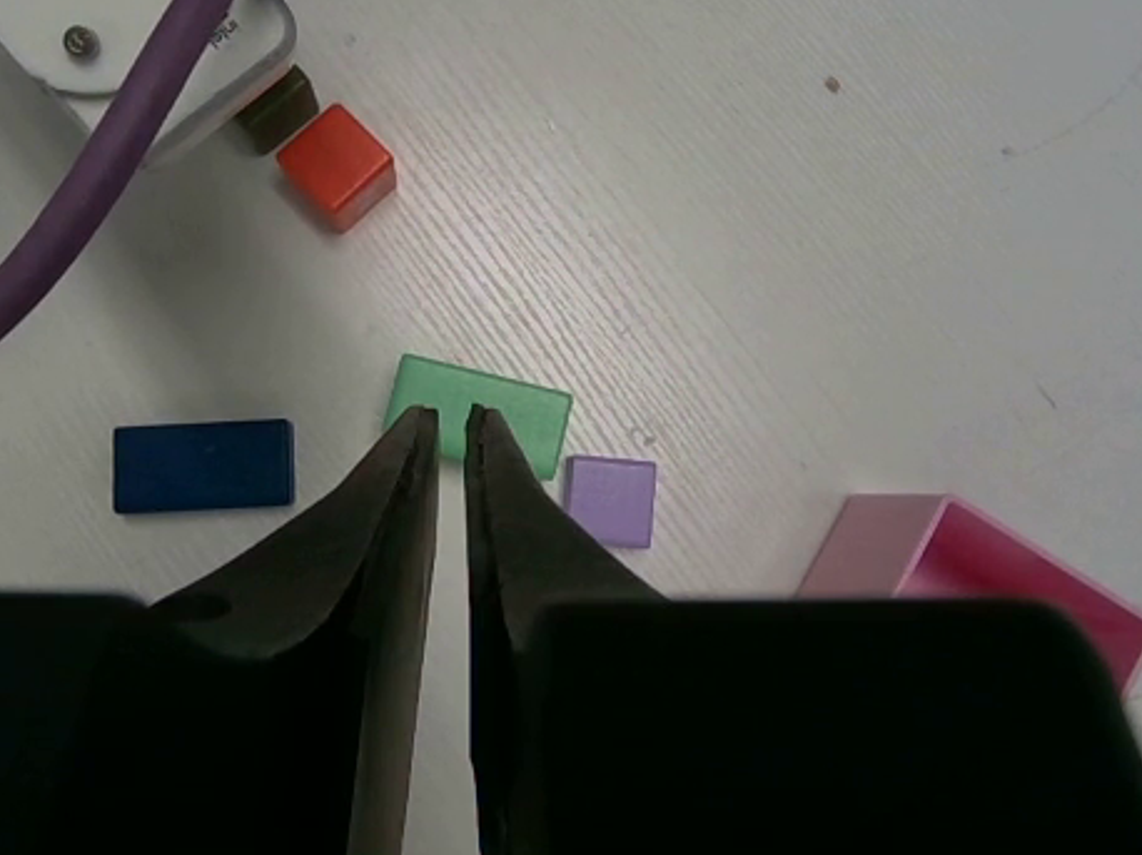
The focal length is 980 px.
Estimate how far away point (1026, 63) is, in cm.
38.7
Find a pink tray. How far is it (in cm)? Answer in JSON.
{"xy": [888, 544], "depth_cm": 30.3}
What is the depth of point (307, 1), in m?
0.376
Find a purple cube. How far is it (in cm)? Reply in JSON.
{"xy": [607, 489], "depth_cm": 34.1}
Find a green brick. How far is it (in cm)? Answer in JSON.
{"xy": [534, 410], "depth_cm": 32.5}
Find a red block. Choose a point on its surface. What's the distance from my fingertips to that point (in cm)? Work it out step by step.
Where the fingertips would meet: pixel (452, 432), depth ≈ 14.9 cm
Red block: pixel (340, 170), depth ≈ 33.6 cm
Ahead = object depth - fingertip depth = 33.6 - 14.9 = 18.7 cm
Right of the fingertips ≈ -4.7 cm
Down from the fingertips ≈ -6.9 cm
Total distance = √(ahead² + right² + down²) = √(18.7² + (-4.7)² + (-6.9)²) = 20.5 cm
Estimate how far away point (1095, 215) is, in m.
0.378
